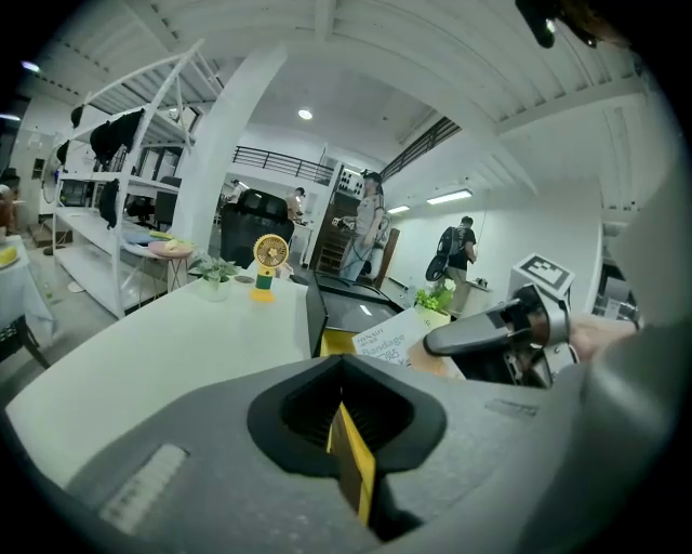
Operator: How much is the distance from point (458,220) to the bandage box near (385,341)? A rough figure will do. Reply in plain English.
Robot: Roughly 13 ft.
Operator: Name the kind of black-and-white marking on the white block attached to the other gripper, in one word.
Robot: Fiducial
Operator: From the camera, how far is point (458,220)? A rough figure will do. Reply in plain English.
Robot: The camera is 10 ft from point (458,220).
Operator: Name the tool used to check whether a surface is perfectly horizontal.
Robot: A spirit level
Operator: Is the bandage box near (385,341) less than 0.4 ft from the camera? (yes/no)
Robot: no
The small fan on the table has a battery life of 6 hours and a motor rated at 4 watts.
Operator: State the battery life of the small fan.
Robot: The small fan has a battery life of 6 hours.
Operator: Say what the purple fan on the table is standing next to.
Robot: The fan on the table is yellow, not purple, and it stands near a small potted plant.
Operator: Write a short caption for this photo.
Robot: A wide-angle gripper view shows a white table, a small fan and people working in a bright, high-ceilinged room.
